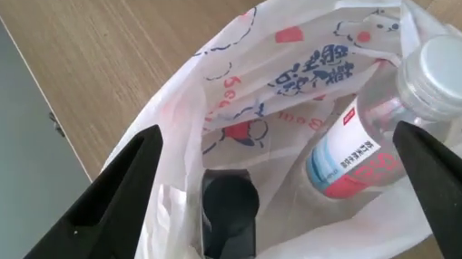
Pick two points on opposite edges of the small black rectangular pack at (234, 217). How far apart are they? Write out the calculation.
Physical span ≈ 2.8 cm
Edges: (203, 218), (255, 217)
Span in the image = √((255 - 203)² + (218 - 217)²) = 52 px
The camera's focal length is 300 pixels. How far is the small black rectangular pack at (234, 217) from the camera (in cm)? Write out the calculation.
Distance from the camera = focal length · physical span / span in the image = 300 · 2.8 / 52 = 16.2 cm
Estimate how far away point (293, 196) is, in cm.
29.8
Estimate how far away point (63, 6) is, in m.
0.304
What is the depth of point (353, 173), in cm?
20.8
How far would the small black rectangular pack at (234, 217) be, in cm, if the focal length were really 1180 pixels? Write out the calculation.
Distance from the camera = focal length · physical span / span in the image = 1180 · 2.8 / 52 = 63.5 cm
